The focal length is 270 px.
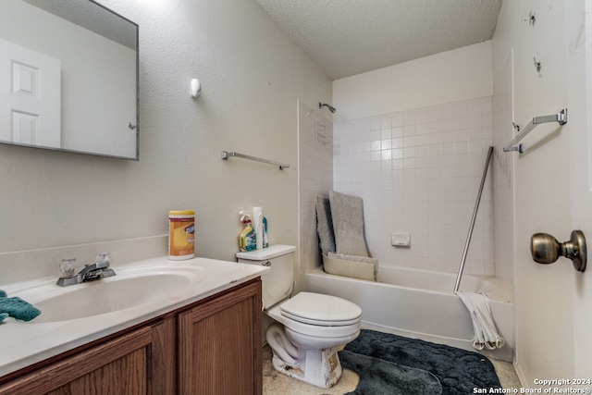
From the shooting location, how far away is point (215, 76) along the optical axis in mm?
1458

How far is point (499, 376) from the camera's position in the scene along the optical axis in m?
1.46

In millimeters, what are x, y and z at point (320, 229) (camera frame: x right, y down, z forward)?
(222, 294, 2404)

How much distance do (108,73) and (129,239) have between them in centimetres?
63

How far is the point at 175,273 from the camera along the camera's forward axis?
929 mm

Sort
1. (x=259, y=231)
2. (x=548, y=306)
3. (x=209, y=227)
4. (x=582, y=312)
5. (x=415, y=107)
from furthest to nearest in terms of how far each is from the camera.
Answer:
(x=415, y=107) > (x=259, y=231) > (x=209, y=227) > (x=548, y=306) > (x=582, y=312)

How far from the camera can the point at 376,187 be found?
261cm

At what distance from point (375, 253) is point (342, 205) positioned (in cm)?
59

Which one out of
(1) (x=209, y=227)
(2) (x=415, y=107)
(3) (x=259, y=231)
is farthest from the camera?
(2) (x=415, y=107)

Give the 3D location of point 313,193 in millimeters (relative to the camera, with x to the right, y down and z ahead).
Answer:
(155, -33, 2396)

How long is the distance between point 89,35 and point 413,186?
7.92 feet

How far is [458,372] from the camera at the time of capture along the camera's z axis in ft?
4.89

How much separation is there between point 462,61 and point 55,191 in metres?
2.88

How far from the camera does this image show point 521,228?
1.39 metres

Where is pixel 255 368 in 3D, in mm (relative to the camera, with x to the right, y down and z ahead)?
(-144, 613, 949)

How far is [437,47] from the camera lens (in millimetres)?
2277

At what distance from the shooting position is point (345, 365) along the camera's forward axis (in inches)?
61.8

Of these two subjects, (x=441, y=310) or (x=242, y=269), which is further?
(x=441, y=310)

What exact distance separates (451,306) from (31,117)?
2.29 meters

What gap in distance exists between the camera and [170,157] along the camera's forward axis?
1207mm

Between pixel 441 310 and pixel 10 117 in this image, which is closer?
pixel 10 117

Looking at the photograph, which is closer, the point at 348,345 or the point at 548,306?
the point at 548,306

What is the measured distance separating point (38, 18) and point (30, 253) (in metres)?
0.73
